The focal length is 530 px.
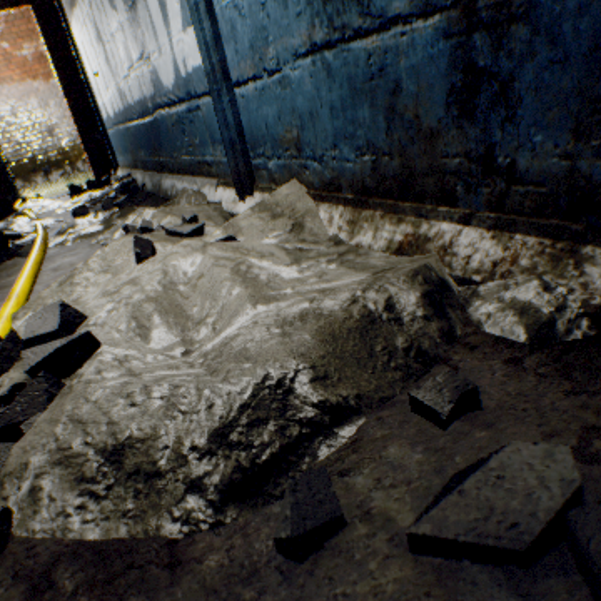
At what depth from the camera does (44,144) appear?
1159 centimetres

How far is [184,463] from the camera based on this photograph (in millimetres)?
859

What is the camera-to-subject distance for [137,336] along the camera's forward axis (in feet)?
4.82

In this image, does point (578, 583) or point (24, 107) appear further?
point (24, 107)

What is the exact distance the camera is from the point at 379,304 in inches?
46.4

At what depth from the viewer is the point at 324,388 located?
0.99m

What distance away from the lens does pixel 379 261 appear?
5.44ft

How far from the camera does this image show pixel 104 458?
91 centimetres

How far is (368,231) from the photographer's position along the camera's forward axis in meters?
1.85

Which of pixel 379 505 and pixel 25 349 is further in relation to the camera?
pixel 25 349

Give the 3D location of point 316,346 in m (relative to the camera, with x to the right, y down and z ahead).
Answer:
(0.03, 0.10, 1.07)

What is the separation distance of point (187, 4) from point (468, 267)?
6.67 ft

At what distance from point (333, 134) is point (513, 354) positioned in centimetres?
117

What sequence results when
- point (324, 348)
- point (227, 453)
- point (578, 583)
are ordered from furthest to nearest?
point (324, 348) → point (227, 453) → point (578, 583)

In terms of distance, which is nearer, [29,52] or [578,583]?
[578,583]

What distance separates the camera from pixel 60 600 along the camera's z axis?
0.69 metres

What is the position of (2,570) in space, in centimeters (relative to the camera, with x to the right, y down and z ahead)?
(-48, 43, 77)

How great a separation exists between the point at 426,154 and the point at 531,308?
59 centimetres

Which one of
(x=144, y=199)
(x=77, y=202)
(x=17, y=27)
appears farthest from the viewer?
(x=17, y=27)

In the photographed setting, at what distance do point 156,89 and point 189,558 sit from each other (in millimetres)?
3897

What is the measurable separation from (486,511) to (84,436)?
727 mm

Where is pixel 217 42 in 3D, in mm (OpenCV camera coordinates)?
(-385, -1130, 2621)

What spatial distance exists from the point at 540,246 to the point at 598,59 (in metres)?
0.36
